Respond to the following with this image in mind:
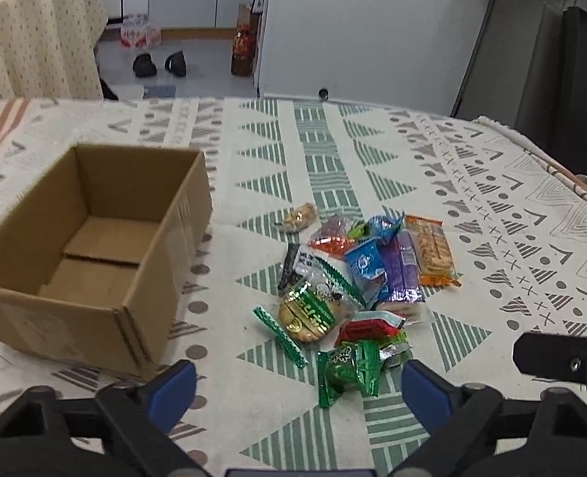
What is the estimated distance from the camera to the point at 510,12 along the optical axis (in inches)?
47.34

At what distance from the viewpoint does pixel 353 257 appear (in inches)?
14.56

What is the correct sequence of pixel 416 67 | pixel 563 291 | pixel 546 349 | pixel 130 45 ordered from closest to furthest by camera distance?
pixel 546 349, pixel 563 291, pixel 416 67, pixel 130 45

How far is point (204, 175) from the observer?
0.358 m

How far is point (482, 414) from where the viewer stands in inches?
3.00

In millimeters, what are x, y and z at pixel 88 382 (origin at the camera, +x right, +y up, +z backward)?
(-168, -114, -266)

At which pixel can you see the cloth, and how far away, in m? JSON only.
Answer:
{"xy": [486, 218], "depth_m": 0.502}

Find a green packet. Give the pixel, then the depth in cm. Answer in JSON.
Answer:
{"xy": [348, 367], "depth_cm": 27.0}

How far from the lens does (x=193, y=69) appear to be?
197.3 cm

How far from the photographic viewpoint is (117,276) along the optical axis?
0.346 meters

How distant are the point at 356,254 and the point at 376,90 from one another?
1510 millimetres

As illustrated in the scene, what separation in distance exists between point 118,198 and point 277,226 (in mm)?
181

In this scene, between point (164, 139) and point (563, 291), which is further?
point (164, 139)

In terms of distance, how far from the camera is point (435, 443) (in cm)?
6.6

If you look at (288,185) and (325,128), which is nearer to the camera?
(288,185)

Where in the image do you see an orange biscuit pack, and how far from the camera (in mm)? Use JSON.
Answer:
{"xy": [432, 250], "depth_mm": 405}

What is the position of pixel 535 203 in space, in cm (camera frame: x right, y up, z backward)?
(39.9, 6.6, -54.7)

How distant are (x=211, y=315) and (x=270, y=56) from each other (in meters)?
1.512

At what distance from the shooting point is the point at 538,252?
461 mm

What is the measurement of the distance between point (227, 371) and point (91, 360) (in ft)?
0.360
